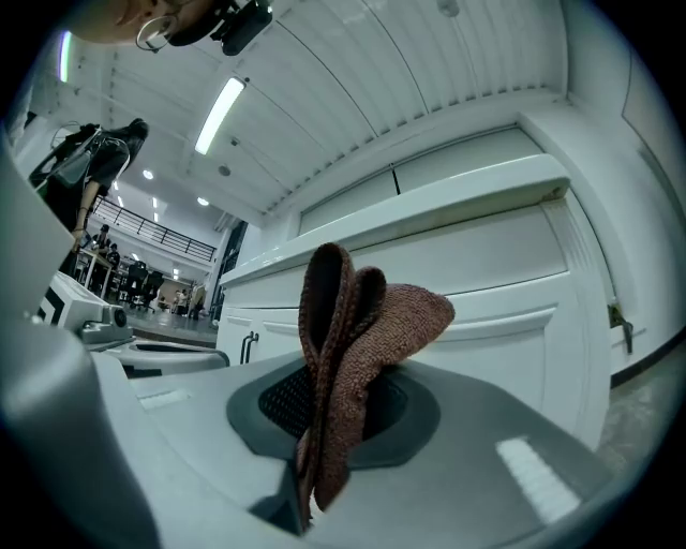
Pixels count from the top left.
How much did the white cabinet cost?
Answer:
Can't tell from the photo
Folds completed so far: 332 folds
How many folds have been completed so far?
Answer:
So far, 332 folds have been completed.
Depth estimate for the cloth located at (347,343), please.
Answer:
7.9 cm.
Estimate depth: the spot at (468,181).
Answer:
16.0 cm.
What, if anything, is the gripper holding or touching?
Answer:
A brown cloth
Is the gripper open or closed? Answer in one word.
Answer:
Closed
